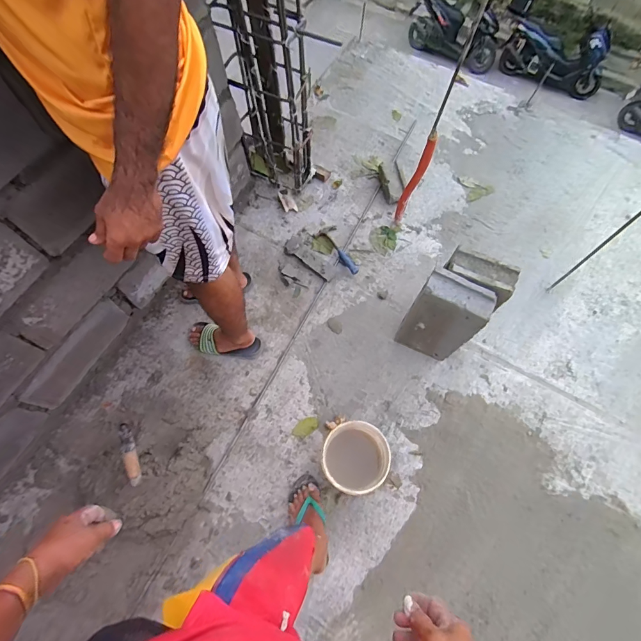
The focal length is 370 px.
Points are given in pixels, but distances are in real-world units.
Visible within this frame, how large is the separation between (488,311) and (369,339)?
0.494m

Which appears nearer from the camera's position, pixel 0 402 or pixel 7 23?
pixel 7 23

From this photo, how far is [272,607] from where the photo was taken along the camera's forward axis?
56.5 centimetres

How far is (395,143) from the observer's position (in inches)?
73.83

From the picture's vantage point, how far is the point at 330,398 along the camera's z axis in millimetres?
1353

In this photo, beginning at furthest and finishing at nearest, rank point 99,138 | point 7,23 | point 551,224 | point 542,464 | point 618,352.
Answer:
point 551,224 > point 618,352 > point 542,464 > point 99,138 > point 7,23

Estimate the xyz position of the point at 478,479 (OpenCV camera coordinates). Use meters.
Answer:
(0.528, 0.532, 1.253)

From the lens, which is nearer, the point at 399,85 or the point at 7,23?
the point at 7,23

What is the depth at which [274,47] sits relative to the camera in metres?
1.264

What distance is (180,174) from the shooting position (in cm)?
68.4

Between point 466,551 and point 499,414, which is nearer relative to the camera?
point 466,551

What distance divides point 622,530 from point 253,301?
1.475 m

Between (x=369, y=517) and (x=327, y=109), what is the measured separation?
6.263 ft

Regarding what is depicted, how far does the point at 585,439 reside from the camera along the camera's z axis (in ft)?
4.364

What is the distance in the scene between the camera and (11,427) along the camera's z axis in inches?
44.80

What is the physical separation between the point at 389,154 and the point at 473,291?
3.451 feet

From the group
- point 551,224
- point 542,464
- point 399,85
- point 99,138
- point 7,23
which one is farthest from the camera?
point 399,85

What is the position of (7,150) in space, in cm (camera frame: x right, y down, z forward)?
(-65.0, -35.3, 77.6)

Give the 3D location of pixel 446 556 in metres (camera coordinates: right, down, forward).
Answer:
(0.387, 0.727, 1.151)

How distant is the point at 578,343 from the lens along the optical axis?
4.856 feet

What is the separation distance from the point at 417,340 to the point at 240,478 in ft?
2.509

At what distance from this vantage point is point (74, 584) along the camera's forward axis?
1096 millimetres

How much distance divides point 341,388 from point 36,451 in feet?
3.486
